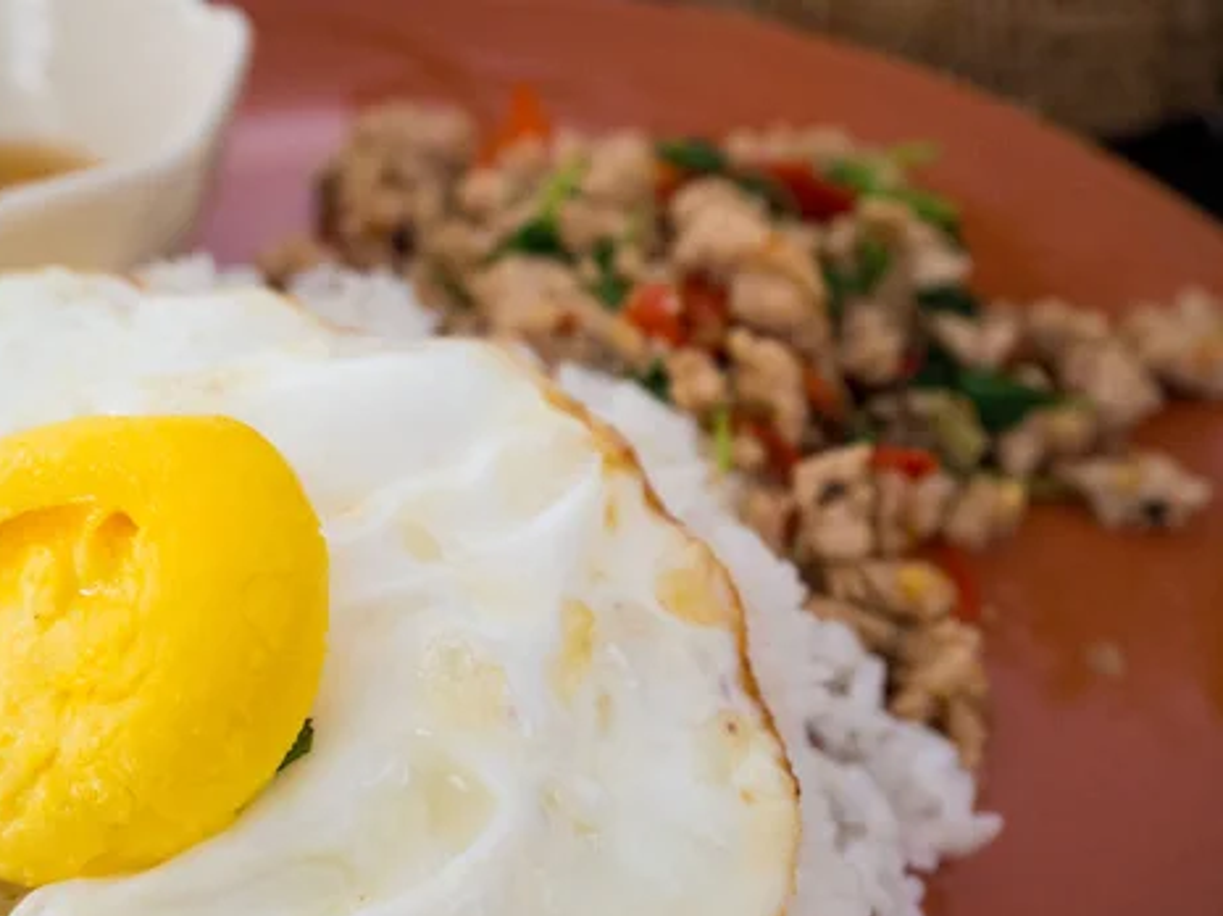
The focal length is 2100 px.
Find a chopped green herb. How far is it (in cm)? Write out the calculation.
Location: (1000, 398)
Edge pixels: (956, 385), (1055, 401)
Apparent size = sqrt((1055 - 956)**2 + (401 - 385)**2) = 100 px
True size ~ 1.3 cm
Depth = focal length * true size / apparent size = 2100 * 1.3 / 100 = 27.3 cm
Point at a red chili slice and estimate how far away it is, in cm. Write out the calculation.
Location: (811, 190)
Edge pixels: (766, 164), (848, 211)
Apparent size = sqrt((848 - 766)**2 + (211 - 164)**2) = 95 px
True size ~ 1.2 cm
Depth = focal length * true size / apparent size = 2100 * 1.2 / 95 = 26.5 cm
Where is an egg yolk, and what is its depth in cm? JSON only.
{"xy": [103, 643], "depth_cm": 17.9}
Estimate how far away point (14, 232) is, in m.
0.241
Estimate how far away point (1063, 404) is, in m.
0.262
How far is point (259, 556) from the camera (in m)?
0.179
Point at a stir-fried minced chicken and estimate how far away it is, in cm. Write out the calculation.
Location: (792, 346)
Edge pixels: (351, 132), (1171, 527)
Apparent size = sqrt((1171 - 351)**2 + (527 - 132)**2) = 910 px
True size ~ 11.3 cm
Depth = focal length * true size / apparent size = 2100 * 11.3 / 910 = 26.1 cm
